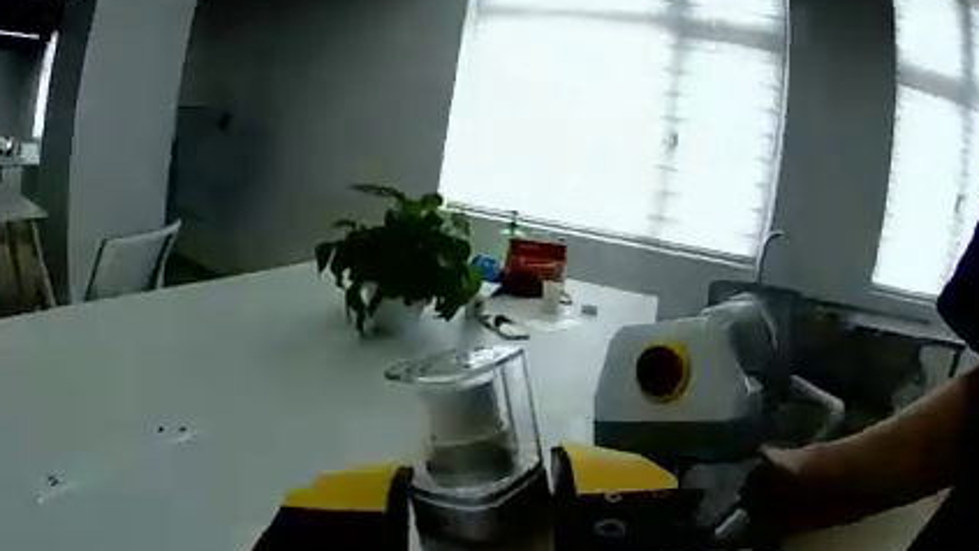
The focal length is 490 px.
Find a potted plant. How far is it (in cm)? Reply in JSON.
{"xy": [401, 265], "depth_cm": 106.8}
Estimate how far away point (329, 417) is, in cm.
72.9
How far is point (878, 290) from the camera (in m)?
1.882
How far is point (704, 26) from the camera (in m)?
2.221
